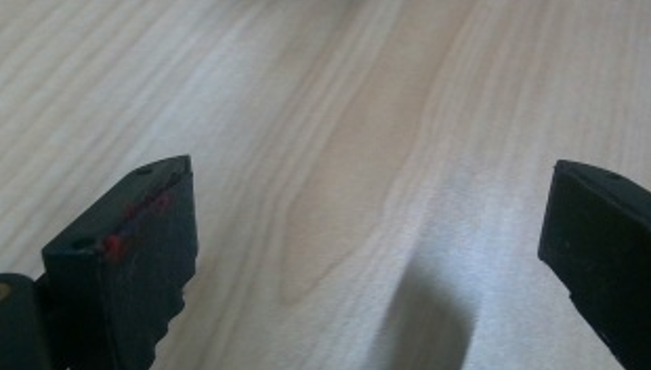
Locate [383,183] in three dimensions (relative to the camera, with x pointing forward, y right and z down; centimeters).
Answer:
(12.9, 1.6, 0.0)

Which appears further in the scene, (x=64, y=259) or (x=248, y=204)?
(x=248, y=204)

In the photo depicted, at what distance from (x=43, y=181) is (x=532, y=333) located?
0.423 feet

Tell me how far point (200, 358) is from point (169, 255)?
0.039 m

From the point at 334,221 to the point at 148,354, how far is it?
6.3 cm

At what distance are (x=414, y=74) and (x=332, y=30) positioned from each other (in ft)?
0.102

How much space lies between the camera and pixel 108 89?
12.7 centimetres

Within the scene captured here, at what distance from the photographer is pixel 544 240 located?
9.9cm

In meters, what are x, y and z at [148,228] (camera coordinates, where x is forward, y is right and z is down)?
(0.068, -0.026, 0.006)

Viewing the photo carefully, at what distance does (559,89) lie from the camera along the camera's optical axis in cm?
15.7

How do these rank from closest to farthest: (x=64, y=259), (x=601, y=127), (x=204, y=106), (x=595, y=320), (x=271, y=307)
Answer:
(x=64, y=259) → (x=595, y=320) → (x=271, y=307) → (x=204, y=106) → (x=601, y=127)

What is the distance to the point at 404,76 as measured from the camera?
0.483 ft

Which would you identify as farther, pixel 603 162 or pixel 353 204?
pixel 603 162

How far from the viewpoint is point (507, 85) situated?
0.503ft

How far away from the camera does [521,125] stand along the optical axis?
0.147 meters

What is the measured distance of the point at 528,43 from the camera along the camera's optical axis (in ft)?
0.539

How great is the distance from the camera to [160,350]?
102mm

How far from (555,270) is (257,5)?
0.118m

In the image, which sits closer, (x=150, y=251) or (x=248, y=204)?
(x=150, y=251)

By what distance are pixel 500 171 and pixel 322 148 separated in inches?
2.15

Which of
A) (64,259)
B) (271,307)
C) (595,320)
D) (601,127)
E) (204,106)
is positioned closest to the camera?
(64,259)

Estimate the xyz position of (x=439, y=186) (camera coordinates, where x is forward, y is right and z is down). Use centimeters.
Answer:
(13.2, 3.3, 0.0)

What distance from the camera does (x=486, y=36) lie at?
6.38 inches
